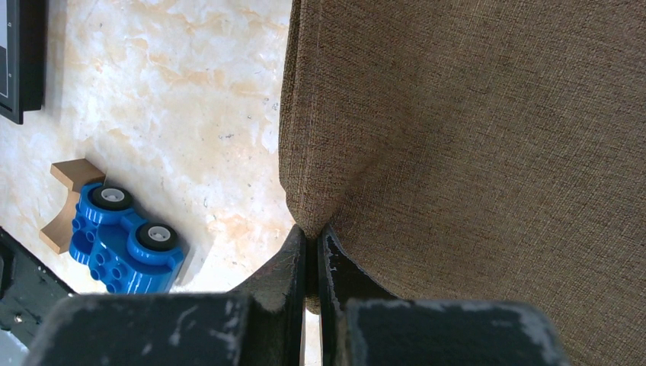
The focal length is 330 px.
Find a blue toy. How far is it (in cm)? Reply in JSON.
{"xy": [126, 248], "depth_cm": 22.6}
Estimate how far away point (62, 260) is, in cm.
30.9
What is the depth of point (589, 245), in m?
0.147
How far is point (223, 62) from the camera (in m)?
0.198
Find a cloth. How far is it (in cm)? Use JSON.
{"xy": [463, 149], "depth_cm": 15.1}
